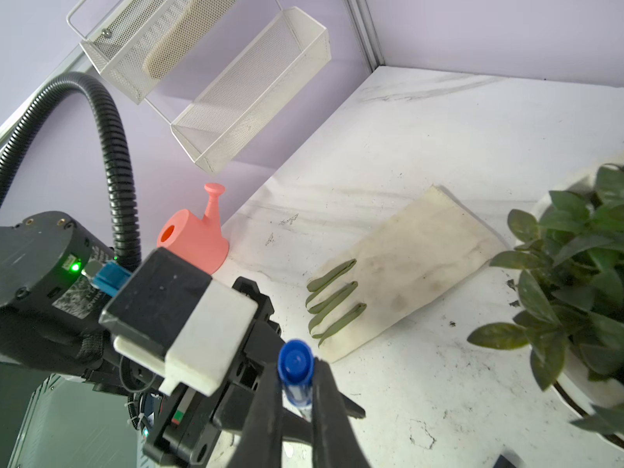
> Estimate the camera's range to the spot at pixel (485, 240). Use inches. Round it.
About 13 inches.
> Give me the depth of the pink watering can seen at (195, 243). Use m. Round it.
It's 0.53 metres away.
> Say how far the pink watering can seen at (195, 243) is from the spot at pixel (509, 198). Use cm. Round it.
It comes to 52 centimetres.
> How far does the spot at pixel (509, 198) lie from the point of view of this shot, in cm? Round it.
34 centimetres from the camera.
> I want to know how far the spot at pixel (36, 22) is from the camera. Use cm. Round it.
37 centimetres or so.
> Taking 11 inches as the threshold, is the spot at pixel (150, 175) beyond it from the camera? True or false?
True
